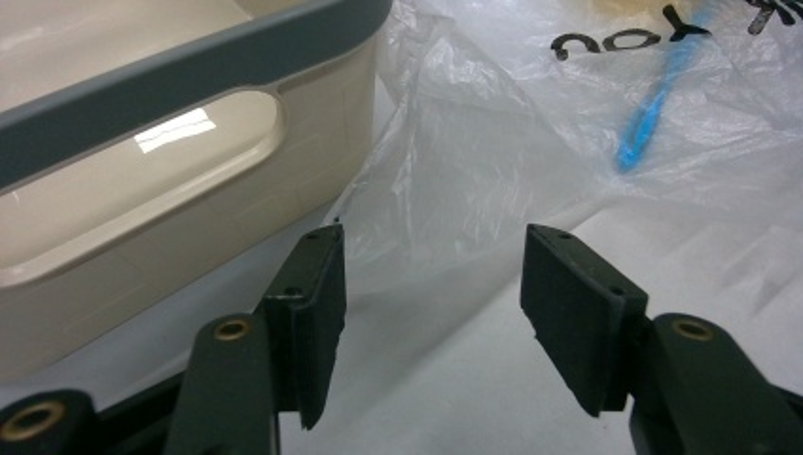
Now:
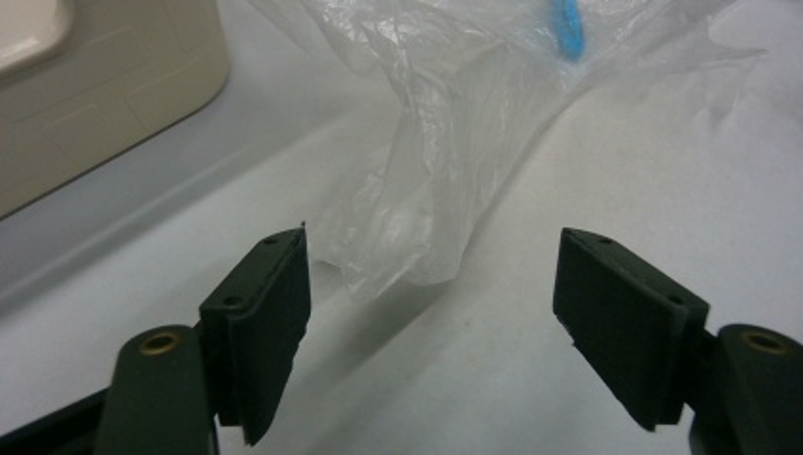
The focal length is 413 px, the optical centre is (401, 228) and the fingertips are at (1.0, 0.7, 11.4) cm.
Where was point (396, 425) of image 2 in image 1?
out of view
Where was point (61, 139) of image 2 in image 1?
[245, 222]
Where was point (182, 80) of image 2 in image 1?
[339, 171]
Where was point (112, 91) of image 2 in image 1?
[291, 184]
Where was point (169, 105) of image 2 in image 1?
[324, 191]
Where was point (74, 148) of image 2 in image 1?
[250, 229]
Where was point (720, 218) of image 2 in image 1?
out of view
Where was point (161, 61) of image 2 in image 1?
[330, 158]
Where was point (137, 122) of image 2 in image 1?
[298, 207]
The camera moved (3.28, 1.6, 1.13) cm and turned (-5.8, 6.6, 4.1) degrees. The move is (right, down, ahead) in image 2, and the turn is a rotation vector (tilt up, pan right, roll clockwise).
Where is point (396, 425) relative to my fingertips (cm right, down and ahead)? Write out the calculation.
In image 1: out of view, so can't triangulate
Depth ≈ 11.9 cm
Right of the camera = (x − centre x) × depth / focal length = (396 − 401) × 11.9 / 413 = -0.1 cm
Down from the camera = (y − centre y) × depth / focal length = (425 − 228) × 11.9 / 413 = 5.7 cm
Offset = (right, down, depth) − fingertips = (-0.1, 5.7, 11.9) − (1.0, 0.7, 11.4) = (-1.1, 5.0, 0.5) cm
If I closed now, would that point be between the fingertips? no
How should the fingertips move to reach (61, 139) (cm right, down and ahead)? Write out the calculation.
In image 1: (245, 222)
Lens distortion: small
Without the rotation = (245, 222) rotated by (5.8, -6.6, -4.1) degrees = (185, 192)
Shift in x = 185 − 61 = 124 px
Pixels from centre = 185 − 401 = -216 px
Depth = (focal length × move right − pixels from centre × move ahead) / shift = (413 × 3.28 − (-216) × 1.13) / 124 = (1354.64 − (-244.08)) / 124 = 1598.72 / 124 = 12.9 cm
Right of the camera ≈ -10.8 cm
Down from the camera ≈ -2.8 cm
Offset = (right, down, depth) − fingertips = (-10.8, -2.8, 12.9) − (1.0, 0.7, 11.4) = (-11.8, -3.5, 1.5) cm
If I closed now, would that point be between the fingertips? no
